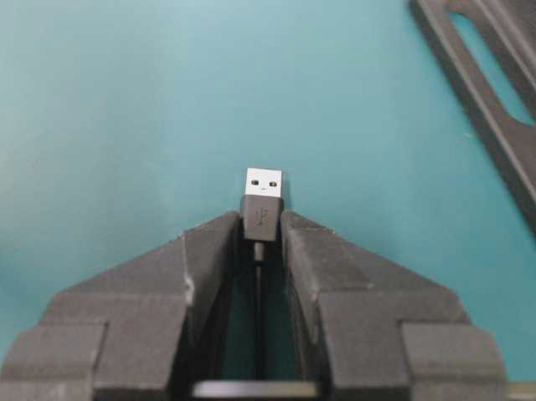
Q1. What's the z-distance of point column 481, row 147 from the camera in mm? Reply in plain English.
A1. About 184 millimeters.

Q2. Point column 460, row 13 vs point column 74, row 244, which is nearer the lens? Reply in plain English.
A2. Point column 74, row 244, I think.

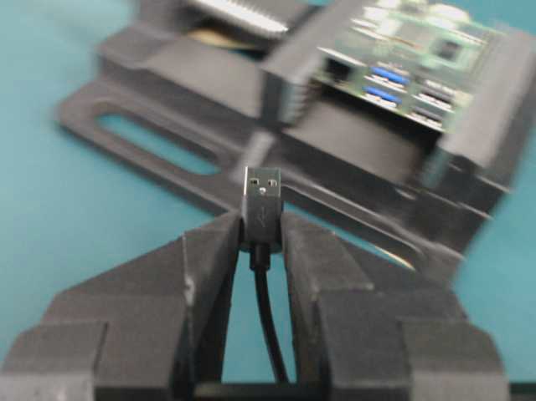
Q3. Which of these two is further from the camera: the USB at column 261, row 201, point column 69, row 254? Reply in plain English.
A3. I think point column 69, row 254.

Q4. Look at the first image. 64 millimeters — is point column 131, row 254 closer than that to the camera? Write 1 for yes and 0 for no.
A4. 0

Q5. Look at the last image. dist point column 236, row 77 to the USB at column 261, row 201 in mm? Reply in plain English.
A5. The distance is about 103 millimeters.

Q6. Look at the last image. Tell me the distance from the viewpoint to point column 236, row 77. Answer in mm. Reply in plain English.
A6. The depth is 248 millimeters.

